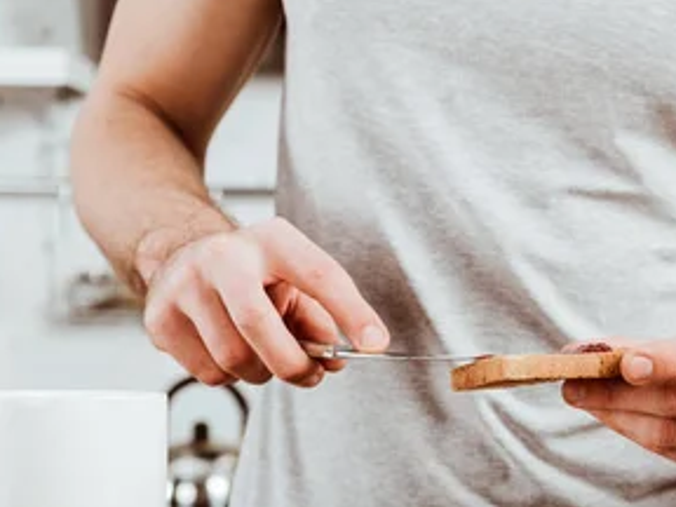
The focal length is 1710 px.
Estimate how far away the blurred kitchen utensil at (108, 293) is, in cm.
288.9
